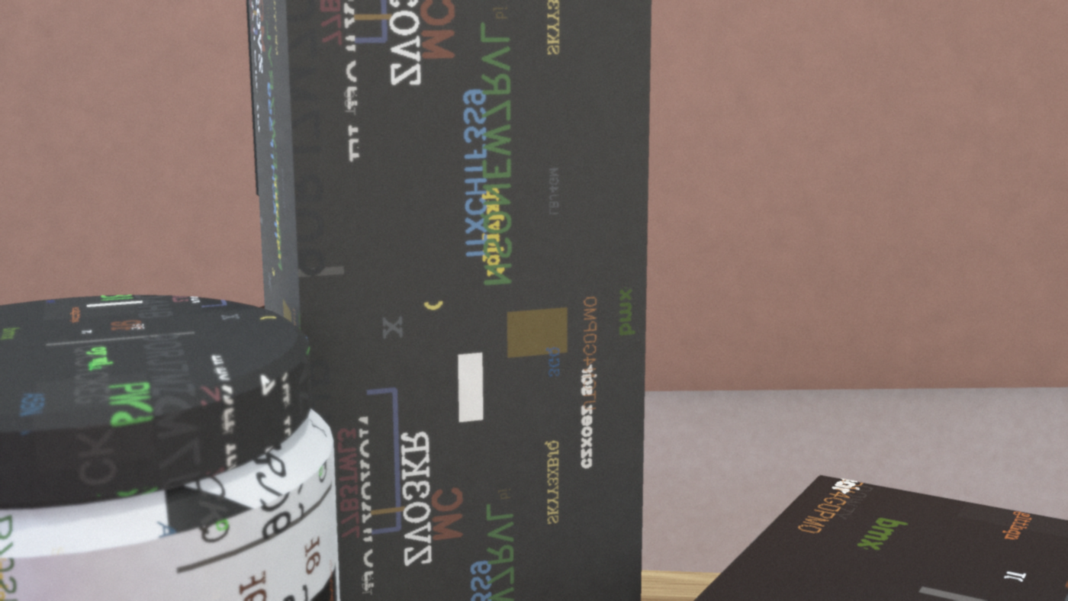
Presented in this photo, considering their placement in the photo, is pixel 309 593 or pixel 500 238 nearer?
pixel 309 593

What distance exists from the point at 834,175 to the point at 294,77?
2.545m

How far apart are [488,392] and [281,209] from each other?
0.188 feet

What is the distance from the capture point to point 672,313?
2754 mm

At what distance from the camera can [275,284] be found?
0.960ft

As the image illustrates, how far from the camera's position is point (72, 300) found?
0.858 feet

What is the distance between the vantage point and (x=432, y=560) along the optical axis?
10.88 inches

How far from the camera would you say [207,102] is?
263.0cm

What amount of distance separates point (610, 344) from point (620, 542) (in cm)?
4.6

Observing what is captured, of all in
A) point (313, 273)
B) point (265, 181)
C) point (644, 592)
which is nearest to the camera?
point (313, 273)

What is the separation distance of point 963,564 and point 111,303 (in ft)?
0.605

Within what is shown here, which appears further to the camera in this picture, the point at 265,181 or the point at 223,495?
the point at 265,181

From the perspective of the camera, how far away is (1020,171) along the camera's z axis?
2.701 meters

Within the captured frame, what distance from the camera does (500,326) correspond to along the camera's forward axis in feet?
0.883

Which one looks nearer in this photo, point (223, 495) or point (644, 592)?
point (223, 495)

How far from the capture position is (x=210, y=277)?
271.3 centimetres

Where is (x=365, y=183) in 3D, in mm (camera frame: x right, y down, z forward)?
(-33, -23, 254)

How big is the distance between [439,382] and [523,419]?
21mm

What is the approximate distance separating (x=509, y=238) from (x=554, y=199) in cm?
1.2

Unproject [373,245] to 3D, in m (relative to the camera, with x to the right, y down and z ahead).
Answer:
(-0.031, -0.011, 0.257)

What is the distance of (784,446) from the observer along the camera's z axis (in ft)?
8.054

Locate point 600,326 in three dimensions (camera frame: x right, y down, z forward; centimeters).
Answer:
(1.4, 0.6, 27.6)

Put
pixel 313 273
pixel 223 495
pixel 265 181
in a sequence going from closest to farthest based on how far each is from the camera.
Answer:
1. pixel 223 495
2. pixel 313 273
3. pixel 265 181
